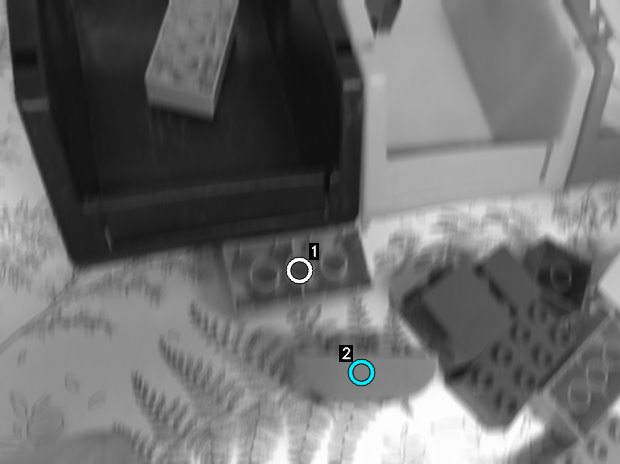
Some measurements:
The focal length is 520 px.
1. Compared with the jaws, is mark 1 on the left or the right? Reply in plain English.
From what I can see, left.
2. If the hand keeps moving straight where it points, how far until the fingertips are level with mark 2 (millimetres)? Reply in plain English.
Mark 2 is 104 mm ahead.
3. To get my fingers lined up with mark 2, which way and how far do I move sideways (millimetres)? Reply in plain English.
Approximately 9 mm left.
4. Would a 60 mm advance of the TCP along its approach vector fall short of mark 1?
yes
